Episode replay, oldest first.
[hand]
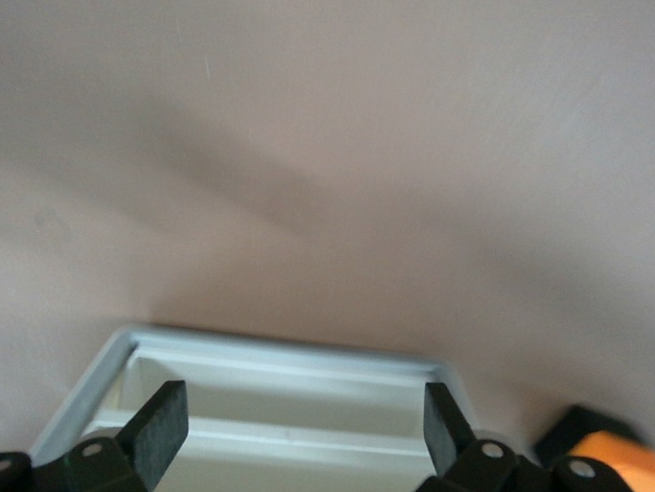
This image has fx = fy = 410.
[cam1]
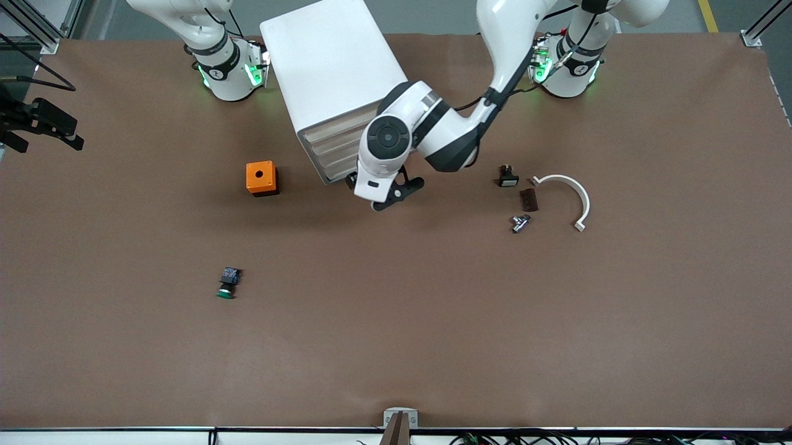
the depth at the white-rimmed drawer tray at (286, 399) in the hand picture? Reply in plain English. Maybe 13.8in.
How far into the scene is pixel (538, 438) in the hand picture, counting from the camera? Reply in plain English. It's 15.4in away.
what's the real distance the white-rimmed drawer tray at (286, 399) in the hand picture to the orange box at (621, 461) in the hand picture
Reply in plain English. I get 11.1in.
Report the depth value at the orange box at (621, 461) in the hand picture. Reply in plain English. Close to 12.8in.
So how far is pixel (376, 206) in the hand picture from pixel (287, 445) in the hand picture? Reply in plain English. 6.9in or so.
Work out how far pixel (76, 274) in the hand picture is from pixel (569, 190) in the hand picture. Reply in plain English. They're about 15.0in apart.
